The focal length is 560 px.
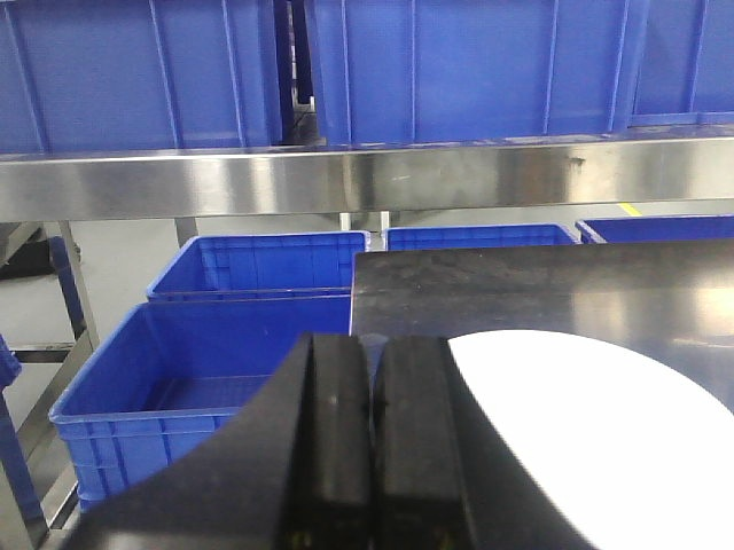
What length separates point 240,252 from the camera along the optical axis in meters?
1.191

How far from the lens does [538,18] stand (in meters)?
0.536

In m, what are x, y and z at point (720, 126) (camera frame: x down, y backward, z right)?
(-0.131, -0.604, 0.387)

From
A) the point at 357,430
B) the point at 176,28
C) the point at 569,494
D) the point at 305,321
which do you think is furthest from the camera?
the point at 305,321

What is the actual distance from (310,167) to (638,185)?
11.90 inches

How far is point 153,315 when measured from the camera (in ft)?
3.342

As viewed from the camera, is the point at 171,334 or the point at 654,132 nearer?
the point at 654,132

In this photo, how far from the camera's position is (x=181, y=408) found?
38.47 inches

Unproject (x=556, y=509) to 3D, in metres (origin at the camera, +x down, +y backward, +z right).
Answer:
(0.032, -0.070, 0.025)

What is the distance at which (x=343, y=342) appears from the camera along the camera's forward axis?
11.2cm

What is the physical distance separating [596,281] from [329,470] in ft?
1.451

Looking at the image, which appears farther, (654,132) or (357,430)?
(654,132)

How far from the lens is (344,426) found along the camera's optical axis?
0.090 meters

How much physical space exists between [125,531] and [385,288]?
0.417m

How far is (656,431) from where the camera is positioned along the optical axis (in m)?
0.298

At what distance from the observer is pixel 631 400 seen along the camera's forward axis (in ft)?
1.028

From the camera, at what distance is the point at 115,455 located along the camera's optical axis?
0.741m

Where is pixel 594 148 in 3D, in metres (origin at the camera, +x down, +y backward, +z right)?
(-0.092, -0.516, 0.218)

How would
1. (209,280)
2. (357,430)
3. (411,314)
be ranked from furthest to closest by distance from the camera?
(209,280) → (411,314) → (357,430)

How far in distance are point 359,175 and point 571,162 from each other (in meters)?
0.193

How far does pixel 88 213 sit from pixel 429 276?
0.324m

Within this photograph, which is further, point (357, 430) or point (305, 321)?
point (305, 321)

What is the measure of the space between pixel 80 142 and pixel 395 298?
0.344m
